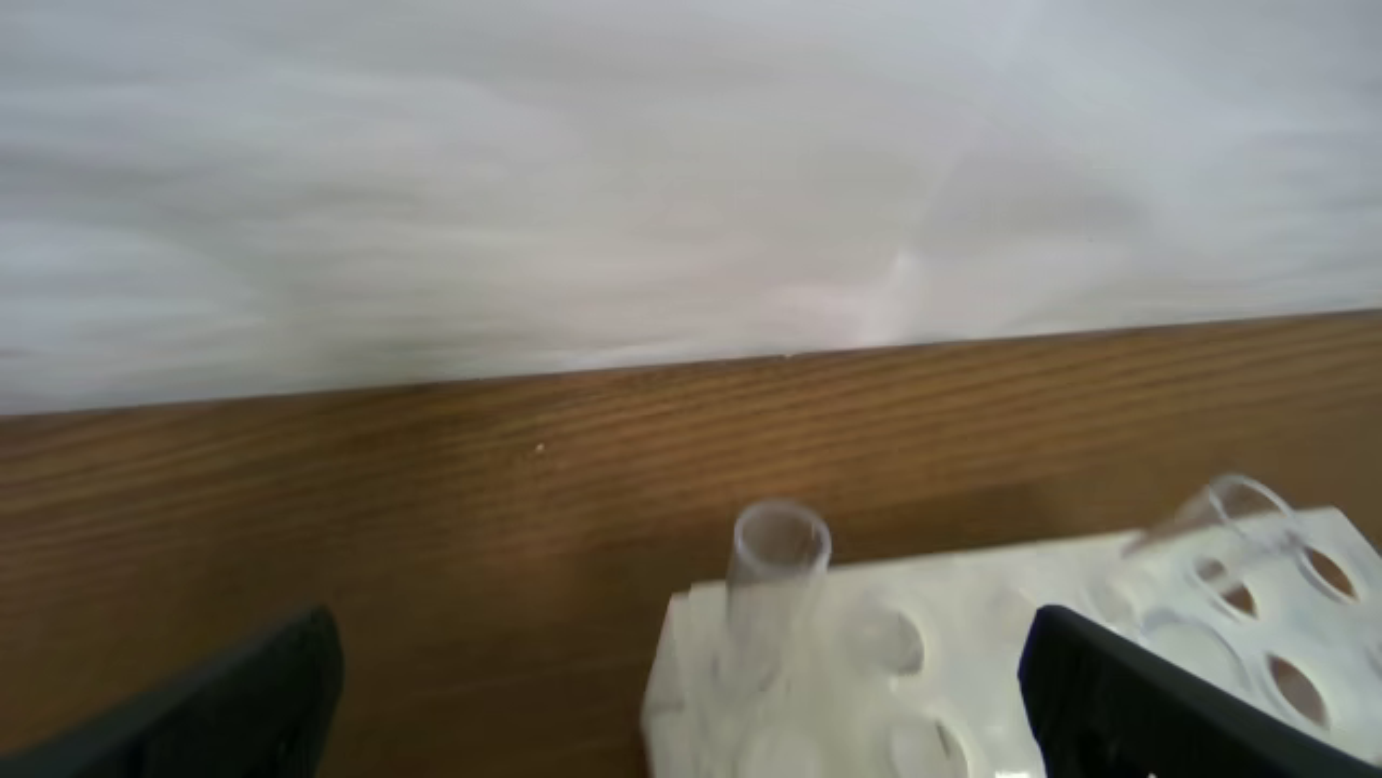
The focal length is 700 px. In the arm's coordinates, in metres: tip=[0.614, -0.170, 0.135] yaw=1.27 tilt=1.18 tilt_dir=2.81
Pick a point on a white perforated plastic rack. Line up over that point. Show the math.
White perforated plastic rack: pixel (890, 703)
Spot straight below the gripper: below the image
Error right in the image ≈ 0.049 m
Error up in the image ≈ 0.011 m
Image right, in the arm's axes = (cos(yaw), sin(yaw)) = (cos(1.27), sin(1.27)) = (0.296, 0.955)
Image up, in the arm's axes = (-sin(yaw), cos(yaw)) = (-0.955, 0.296)
Move = error right × image right + error up × image up = 0.049 × (0.296, 0.955) + 0.011 × (-0.955, 0.296) = (0.004, 0.050) m
Target = tip + move = (0.614, -0.170) + (0.004, 0.050) = (0.618, -0.120) m
Distance to move = √(0.004² + 0.050²) = 0.050 m
Lined up before the move (within 0.02 m)? 0.050 ≥ 0.02, so no
